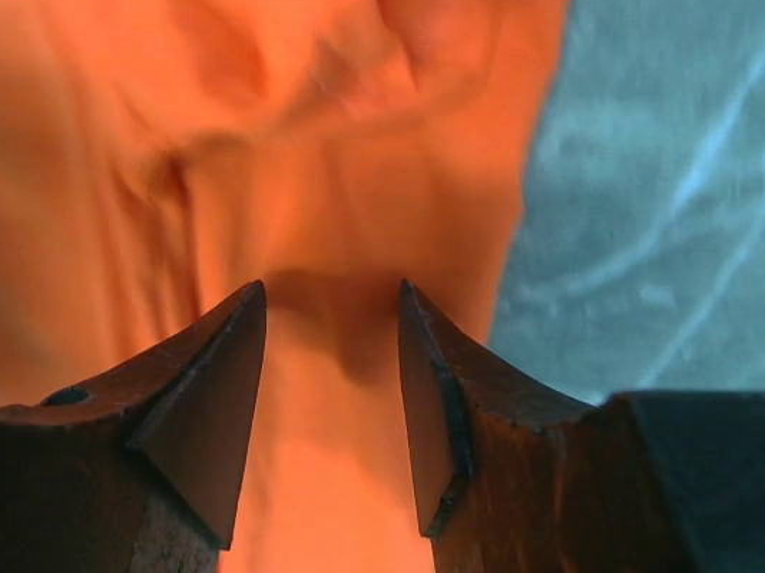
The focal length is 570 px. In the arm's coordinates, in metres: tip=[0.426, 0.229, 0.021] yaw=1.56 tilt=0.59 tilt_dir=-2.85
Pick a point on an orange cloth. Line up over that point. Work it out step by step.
Orange cloth: pixel (161, 98)
Where the gripper would land: (331, 294)
Offset right in the picture ≈ -0.040 m
Offset up in the picture ≈ 0.052 m
Picture right, in the arm's axes = (cos(yaw), sin(yaw)) = (cos(1.56), sin(1.56)) = (0.011, 1.000)
Picture up, in the arm's axes = (-sin(yaw), cos(yaw)) = (-1.000, 0.011)
Move = offset right × picture right + offset up × picture up = -0.040 × (0.011, 1.000) + 0.052 × (-1.000, 0.011) = (-0.052, -0.039) m
Goal = tip + move = (0.426, 0.229) + (-0.052, -0.039) = (0.374, 0.190) m
Distance to move = √((-0.052)² + (-0.039)²) = 0.065 m
Lined up already (within 0.02 m)? 0.065 ≥ 0.02, so no
